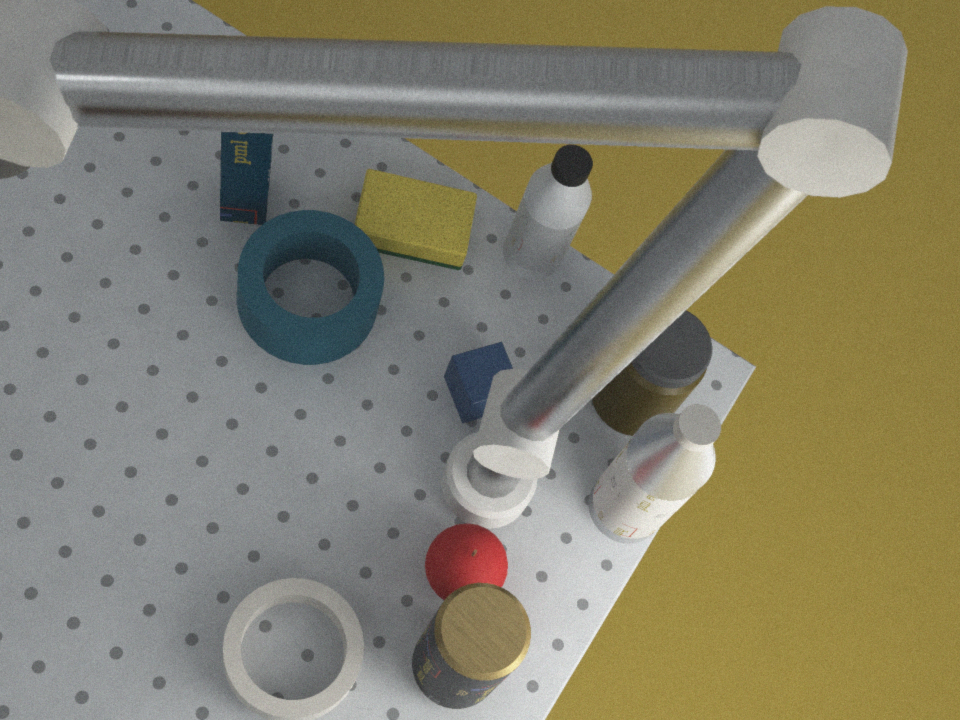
Of the spot at (534, 301) and the bottle at (655, 474), the camera is farther from the spot at (534, 301).
Behind the spot at (861, 660), at a greater camera distance, sits the spot at (705, 155), by 273 mm.
Along the camera's viewing axis, the sponge at (416, 218) is 1149 mm out.
Looking at the spot at (235, 122) and the spot at (823, 574), what sits nearer the lens is the spot at (235, 122).
From where the picture was taken, the spot at (278, 256) is about 1123 mm away.
The distance of the bottle at (655, 474) from the sponge at (416, 218) is about 316 mm.
The spot at (198, 145) is at a depth of 1174 mm.
